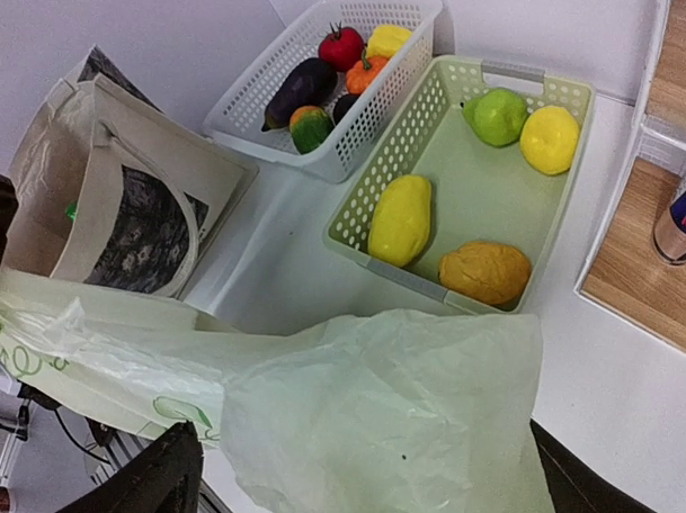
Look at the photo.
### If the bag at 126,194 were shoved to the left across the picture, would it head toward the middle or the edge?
the edge

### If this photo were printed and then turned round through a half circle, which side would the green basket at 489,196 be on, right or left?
left

